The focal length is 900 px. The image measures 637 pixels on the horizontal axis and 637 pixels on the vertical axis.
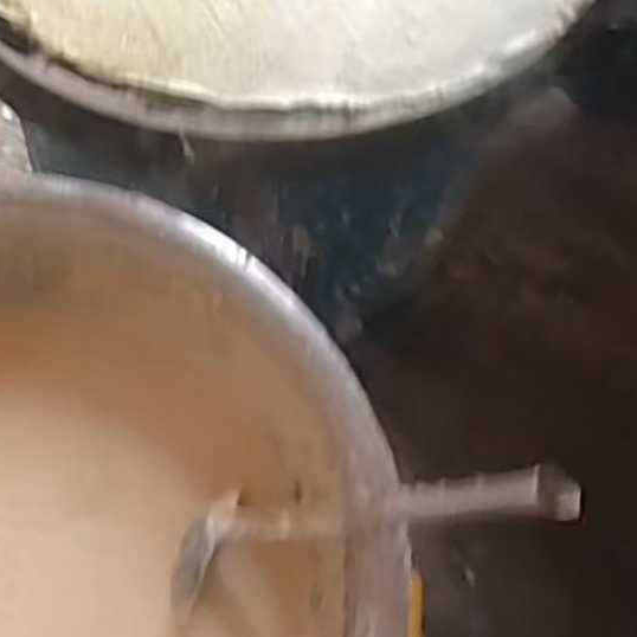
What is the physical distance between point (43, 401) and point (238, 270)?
0.677 ft

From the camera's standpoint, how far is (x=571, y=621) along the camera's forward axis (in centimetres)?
126.2

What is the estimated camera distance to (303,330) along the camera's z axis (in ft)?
2.09

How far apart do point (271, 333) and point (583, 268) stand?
1013 mm

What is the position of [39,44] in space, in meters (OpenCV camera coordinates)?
(-0.220, -0.217, 0.687)

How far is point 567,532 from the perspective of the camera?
1.30 m

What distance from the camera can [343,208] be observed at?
87.6cm

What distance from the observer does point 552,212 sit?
5.165 feet

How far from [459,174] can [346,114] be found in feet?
1.05

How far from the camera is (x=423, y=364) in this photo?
4.558 feet

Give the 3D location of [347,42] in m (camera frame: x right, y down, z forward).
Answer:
(0.021, -0.216, 0.707)

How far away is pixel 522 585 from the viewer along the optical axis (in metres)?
1.27

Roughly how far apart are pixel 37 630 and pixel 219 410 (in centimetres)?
21.3

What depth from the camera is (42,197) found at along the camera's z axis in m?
0.67

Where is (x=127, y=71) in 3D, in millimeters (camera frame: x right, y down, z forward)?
(-149, -192, 684)

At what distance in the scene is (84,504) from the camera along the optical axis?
2.289 feet

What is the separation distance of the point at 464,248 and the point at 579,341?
0.25 meters
